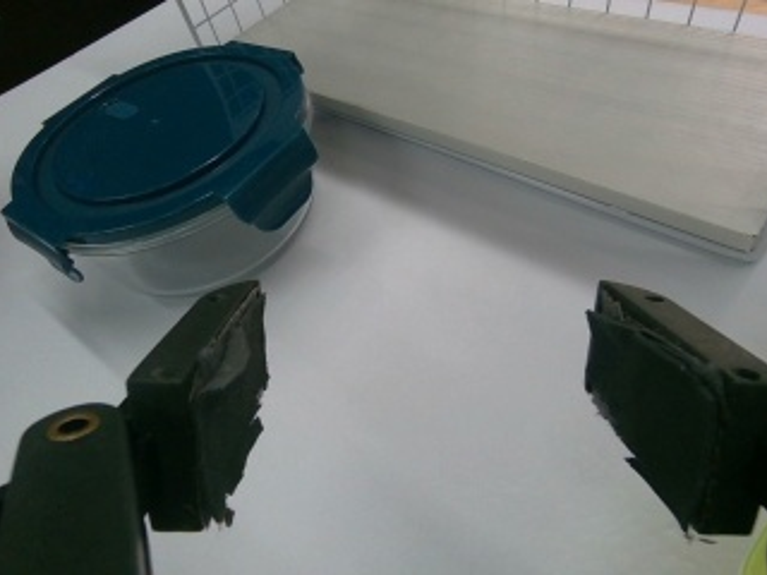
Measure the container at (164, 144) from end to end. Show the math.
Actual size ≈ 14.2 cm
Opposite edges: (6, 206), (315, 148)
Size in the image = √((315 − 6)² + (206 − 148)²) = 314 px
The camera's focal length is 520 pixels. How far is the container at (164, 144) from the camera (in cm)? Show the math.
Distance from the camera = focal length × actual size ÷ size in the image = 520 × 14.2 ÷ 314 = 23.5 cm
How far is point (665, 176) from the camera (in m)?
0.243
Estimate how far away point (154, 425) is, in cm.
6.9
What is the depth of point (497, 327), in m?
0.228
